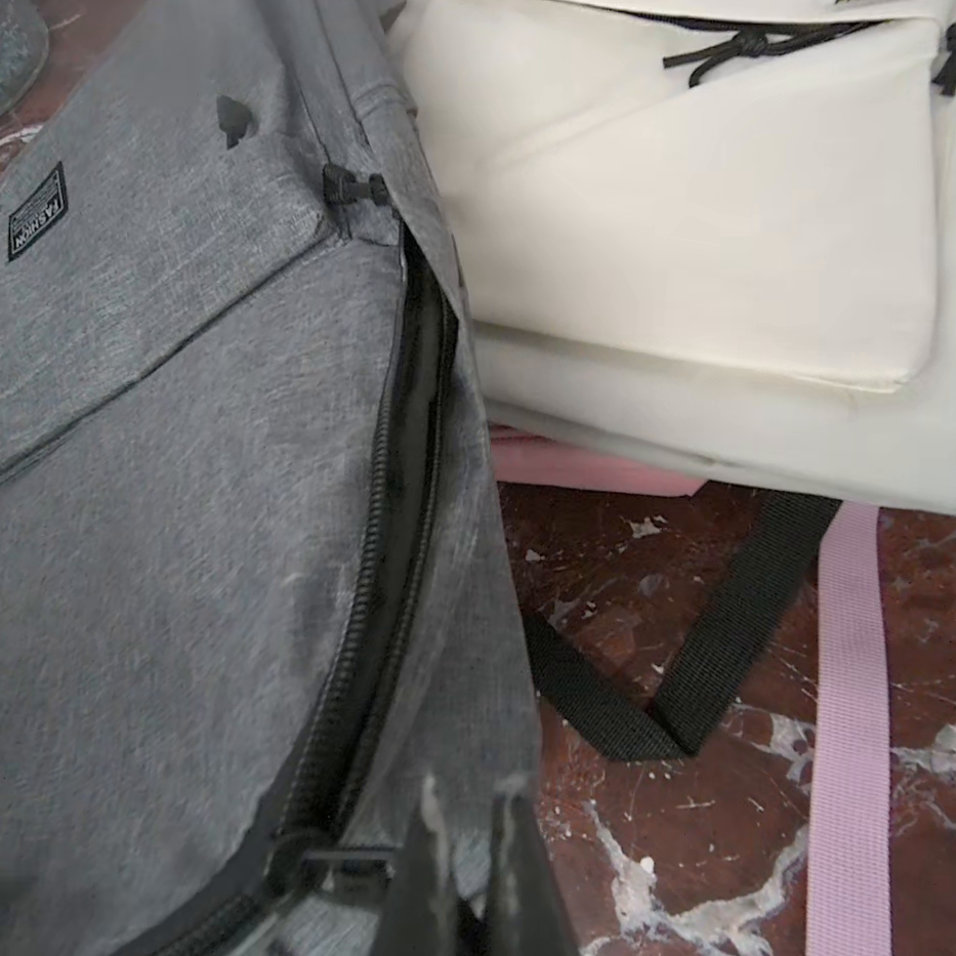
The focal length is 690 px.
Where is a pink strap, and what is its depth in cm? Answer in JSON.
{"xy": [849, 909], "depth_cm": 23.7}
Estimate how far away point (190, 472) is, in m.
0.21
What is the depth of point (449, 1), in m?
0.34
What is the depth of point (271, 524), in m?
0.18
